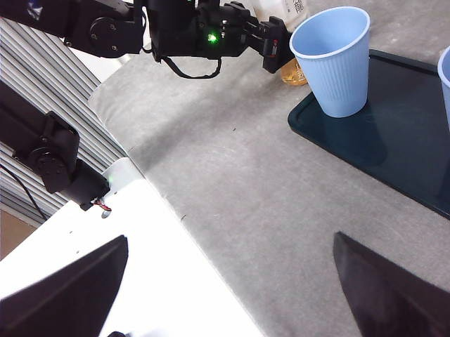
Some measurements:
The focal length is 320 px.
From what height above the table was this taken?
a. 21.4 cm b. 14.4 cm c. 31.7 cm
c
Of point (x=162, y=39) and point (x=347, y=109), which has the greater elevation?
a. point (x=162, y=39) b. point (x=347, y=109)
a
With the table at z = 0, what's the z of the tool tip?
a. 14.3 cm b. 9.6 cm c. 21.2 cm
c
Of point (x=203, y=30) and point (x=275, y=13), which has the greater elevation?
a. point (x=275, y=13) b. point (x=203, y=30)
b
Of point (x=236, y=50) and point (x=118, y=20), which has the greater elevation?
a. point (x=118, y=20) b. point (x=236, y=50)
a
